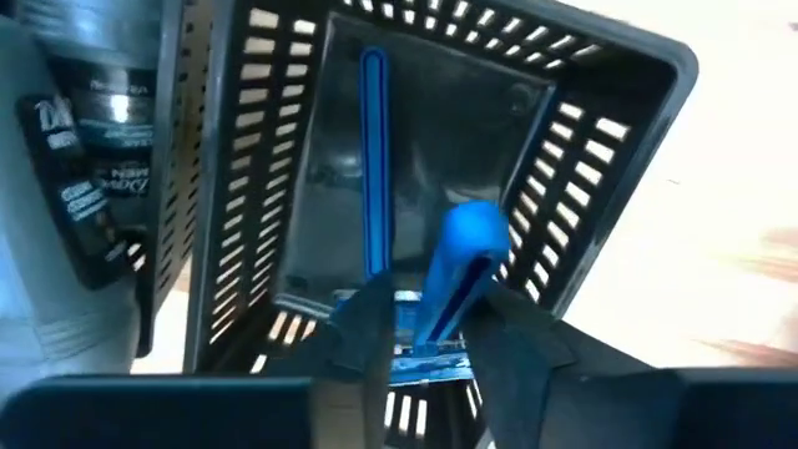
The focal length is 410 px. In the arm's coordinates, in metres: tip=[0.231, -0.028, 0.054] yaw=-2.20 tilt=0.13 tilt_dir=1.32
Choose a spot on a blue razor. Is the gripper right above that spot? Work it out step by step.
Blue razor: at (455, 270)
Where the gripper would land: (441, 208)
Offset right in the picture ≈ 0.004 m
Offset up in the picture ≈ 0.022 m, ignoring height (the point only appears below the landing spot because of the viewpoint)
Picture right, in the arm's axes = (cos(yaw), sin(yaw)) = (cos(-2.20), sin(-2.20)) = (-0.589, -0.808)
Picture up, in the arm's axes = (-sin(yaw), cos(yaw)) = (0.808, -0.589)
Move = offset right · picture right + offset up · picture up = 0.004 · (-0.589, -0.808) + 0.022 · (0.808, -0.589) = (0.015, -0.016) m
Target = tip + move = (0.231, -0.028) + (0.015, -0.016) = (0.246, -0.044) m
Distance to move = √(0.015² + (-0.016)²) = 0.022 m
Lined up (within 0.02 m)? 0.022 ≥ 0.02, so no
